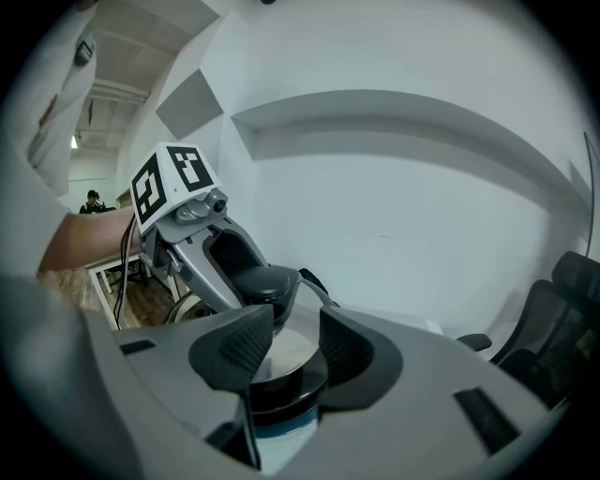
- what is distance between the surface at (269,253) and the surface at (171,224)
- 54.7 centimeters.
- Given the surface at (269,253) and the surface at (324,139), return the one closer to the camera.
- The surface at (324,139).
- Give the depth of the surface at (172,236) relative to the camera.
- 10.3 centimeters.
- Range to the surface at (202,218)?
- 13.6 centimeters.
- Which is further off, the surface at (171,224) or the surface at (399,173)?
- The surface at (399,173).
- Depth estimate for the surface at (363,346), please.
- 6.1 centimeters.
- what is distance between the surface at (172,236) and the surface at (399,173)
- 59.9 centimeters.
